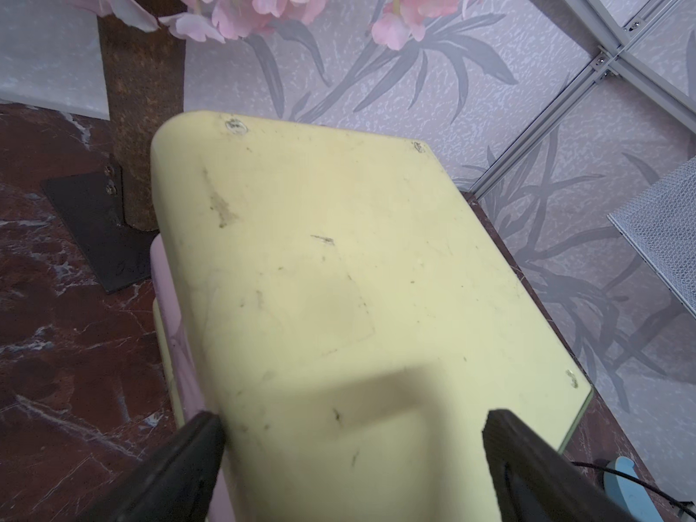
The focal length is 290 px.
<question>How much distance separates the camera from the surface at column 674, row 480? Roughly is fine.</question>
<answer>21 inches</answer>
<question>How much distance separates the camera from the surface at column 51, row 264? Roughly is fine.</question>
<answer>11 inches</answer>
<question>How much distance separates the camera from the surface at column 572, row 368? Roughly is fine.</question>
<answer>7 inches</answer>
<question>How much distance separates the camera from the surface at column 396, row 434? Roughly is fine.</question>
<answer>4 inches</answer>
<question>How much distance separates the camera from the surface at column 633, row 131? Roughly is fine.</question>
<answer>23 inches</answer>
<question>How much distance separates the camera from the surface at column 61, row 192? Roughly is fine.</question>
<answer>12 inches</answer>
